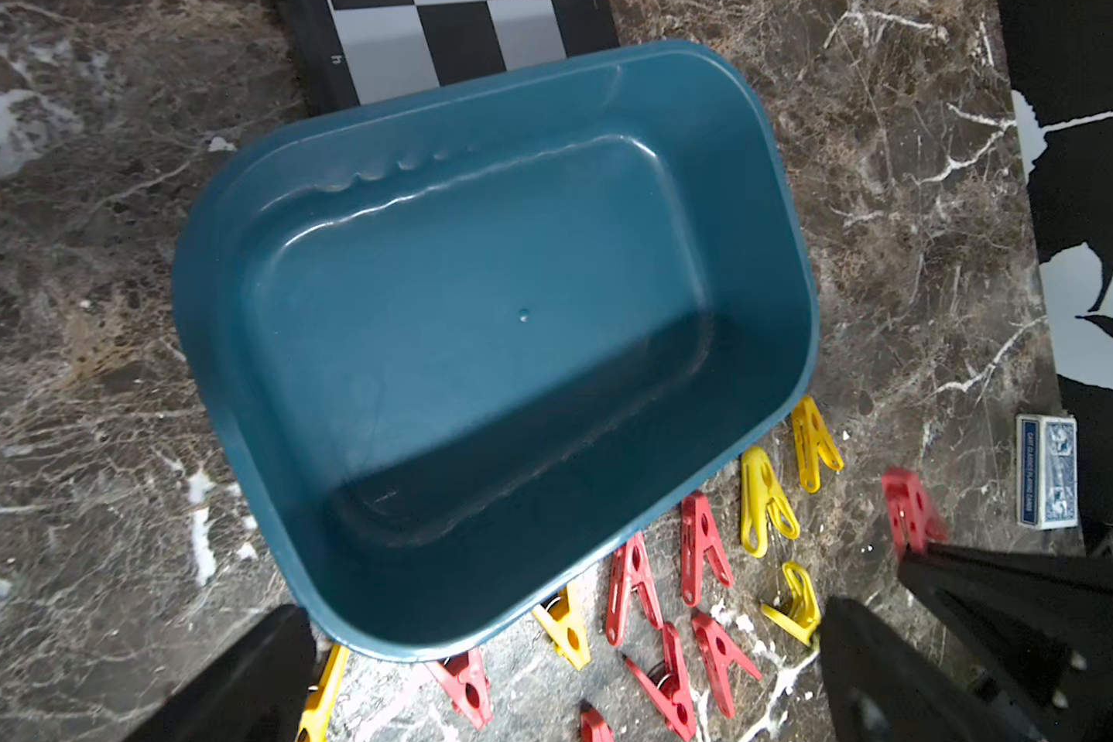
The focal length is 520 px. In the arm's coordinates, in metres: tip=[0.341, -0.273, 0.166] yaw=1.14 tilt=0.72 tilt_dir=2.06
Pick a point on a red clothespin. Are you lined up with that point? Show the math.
Red clothespin: at (719, 649)
Spot straight below the gripper: (401, 483)
Error right in the image ≈ 0.177 m
Error up in the image ≈ -0.102 m
Image right, in the arm's axes = (cos(yaw), sin(yaw)) = (cos(1.14), sin(1.14)) = (0.418, 0.909)
Image up, in the arm's axes = (-sin(yaw), cos(yaw)) = (-0.909, 0.418)
Move = error right × image right + error up × image up = 0.177 × (0.418, 0.909) + (-0.102) × (-0.909, 0.418) = (0.167, 0.118) m
Target = tip + move = (0.341, -0.273) + (0.167, 0.118) = (0.508, -0.155) m
Distance to move = √(0.167² + 0.118²) = 0.204 m
Lined up (within 0.02 m)? 0.204 ≥ 0.02, so no
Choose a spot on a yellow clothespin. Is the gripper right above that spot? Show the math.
Yellow clothespin: at (765, 498)
Spot straight below the gripper: (401, 483)
Error right in the image ≈ 0.206 m
Error up in the image ≈ -0.025 m
Image right, in the arm's axes = (cos(yaw), sin(yaw)) = (cos(1.14), sin(1.14)) = (0.418, 0.909)
Image up, in the arm's axes = (-sin(yaw), cos(yaw)) = (-0.909, 0.418)
Move = error right × image right + error up × image up = 0.206 × (0.418, 0.909) + (-0.025) × (-0.909, 0.418) = (0.109, 0.177) m
Target = tip + move = (0.341, -0.273) + (0.109, 0.177) = (0.450, -0.096) m
Distance to move = √(0.109² + 0.177²) = 0.208 m
Lined up (within 0.02 m)? 0.208 ≥ 0.02, so no
